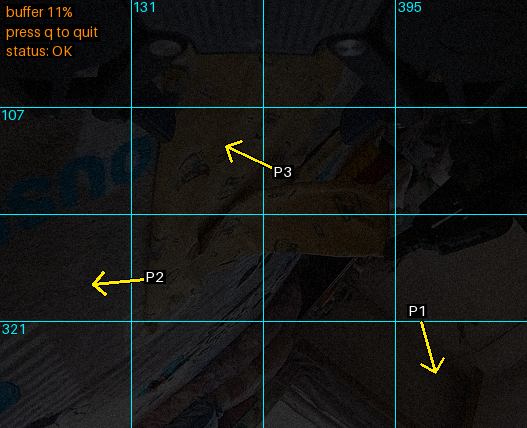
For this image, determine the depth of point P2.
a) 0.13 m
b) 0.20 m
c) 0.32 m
b

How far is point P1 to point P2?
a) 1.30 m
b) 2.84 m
b

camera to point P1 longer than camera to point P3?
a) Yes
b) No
a

